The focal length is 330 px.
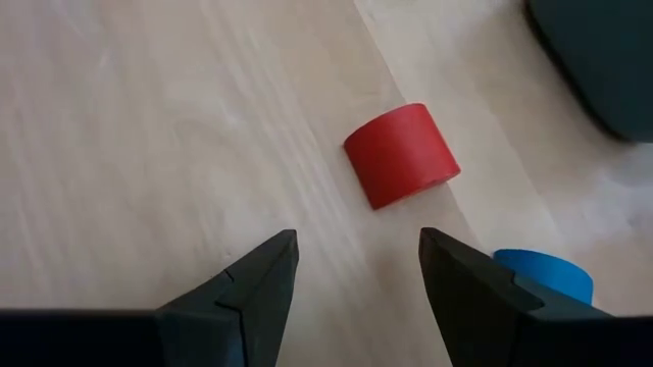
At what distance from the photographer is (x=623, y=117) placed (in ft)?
0.556

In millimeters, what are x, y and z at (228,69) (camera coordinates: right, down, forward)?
(-38, -44, 124)

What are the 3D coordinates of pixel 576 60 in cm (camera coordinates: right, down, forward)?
(13.5, -6.8, 17.6)

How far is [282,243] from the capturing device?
0.092m

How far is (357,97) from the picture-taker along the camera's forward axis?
138mm

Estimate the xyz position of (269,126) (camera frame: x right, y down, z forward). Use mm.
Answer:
(-21, -22, 122)

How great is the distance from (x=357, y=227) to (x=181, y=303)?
0.231 feet

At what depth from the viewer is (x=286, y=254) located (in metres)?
0.088

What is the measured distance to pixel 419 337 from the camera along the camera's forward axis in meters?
0.113

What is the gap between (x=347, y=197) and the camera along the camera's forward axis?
122mm

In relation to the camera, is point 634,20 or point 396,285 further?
point 634,20

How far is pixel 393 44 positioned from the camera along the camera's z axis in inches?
6.10

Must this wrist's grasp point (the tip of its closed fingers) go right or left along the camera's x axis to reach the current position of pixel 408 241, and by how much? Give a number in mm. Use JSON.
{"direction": "right", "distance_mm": 20}

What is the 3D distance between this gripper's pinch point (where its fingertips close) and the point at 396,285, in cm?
2.3

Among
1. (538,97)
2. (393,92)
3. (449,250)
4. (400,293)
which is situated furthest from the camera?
(538,97)

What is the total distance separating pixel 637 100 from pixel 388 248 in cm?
15.1

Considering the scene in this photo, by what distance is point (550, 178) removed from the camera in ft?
0.517

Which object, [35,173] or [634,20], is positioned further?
[634,20]

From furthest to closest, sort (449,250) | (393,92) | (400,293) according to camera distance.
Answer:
(393,92)
(400,293)
(449,250)

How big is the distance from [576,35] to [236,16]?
17.3 centimetres

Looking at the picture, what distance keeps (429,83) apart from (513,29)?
81mm

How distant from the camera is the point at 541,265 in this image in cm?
11.8

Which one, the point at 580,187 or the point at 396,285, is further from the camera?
the point at 580,187

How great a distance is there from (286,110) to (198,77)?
0.034 m

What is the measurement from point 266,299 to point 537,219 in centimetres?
13.1

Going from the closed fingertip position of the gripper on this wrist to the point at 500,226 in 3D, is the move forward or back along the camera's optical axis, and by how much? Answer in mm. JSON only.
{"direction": "forward", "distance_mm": 30}

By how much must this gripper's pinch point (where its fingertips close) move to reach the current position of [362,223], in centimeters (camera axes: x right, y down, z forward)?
(0.2, -0.4, 1.1)
